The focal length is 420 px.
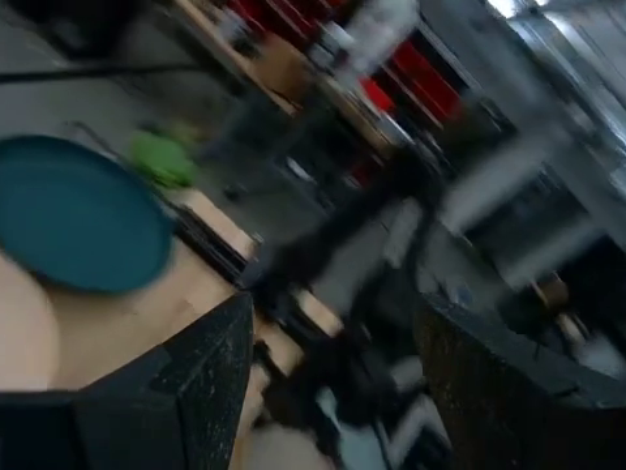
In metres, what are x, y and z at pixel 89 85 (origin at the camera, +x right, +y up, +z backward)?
(-1.389, 0.928, -2.571)

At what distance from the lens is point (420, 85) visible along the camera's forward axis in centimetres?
410.7

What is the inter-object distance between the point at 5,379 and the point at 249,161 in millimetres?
3360

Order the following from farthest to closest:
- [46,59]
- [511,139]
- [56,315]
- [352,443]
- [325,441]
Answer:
1. [511,139]
2. [46,59]
3. [352,443]
4. [325,441]
5. [56,315]

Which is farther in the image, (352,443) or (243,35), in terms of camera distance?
(243,35)

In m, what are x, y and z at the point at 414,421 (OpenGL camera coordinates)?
(0.197, -0.363, -0.824)

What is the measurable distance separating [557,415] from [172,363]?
0.184ft

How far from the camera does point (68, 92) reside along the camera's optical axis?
2.374 meters

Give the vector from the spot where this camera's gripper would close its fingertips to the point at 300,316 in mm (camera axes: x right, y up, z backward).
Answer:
(-32, -147, -753)

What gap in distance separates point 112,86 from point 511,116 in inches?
156.20

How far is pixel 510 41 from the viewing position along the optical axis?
4.284 m

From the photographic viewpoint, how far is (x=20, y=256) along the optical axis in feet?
1.092

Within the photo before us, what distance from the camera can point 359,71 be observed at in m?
2.579

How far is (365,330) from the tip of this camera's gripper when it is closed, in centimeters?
42.5

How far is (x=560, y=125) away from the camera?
4.638m

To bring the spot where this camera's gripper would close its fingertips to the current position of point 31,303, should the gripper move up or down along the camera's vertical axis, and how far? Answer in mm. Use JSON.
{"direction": "down", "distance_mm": 37}

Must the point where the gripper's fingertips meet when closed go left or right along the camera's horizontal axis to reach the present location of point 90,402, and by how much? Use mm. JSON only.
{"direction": "left", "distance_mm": 27}

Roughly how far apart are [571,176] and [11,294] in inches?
218.93

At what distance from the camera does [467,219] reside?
5.264 m

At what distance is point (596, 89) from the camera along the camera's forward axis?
4178 mm

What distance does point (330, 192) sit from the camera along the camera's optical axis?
3302 mm

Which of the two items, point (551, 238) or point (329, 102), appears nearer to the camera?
point (329, 102)

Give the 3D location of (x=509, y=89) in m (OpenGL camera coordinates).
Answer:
(2.073, 1.537, -4.510)

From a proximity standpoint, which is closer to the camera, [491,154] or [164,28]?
[164,28]

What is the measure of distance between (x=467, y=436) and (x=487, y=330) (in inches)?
0.80

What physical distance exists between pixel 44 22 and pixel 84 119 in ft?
2.774

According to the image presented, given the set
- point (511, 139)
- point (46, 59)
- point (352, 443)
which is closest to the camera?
point (352, 443)
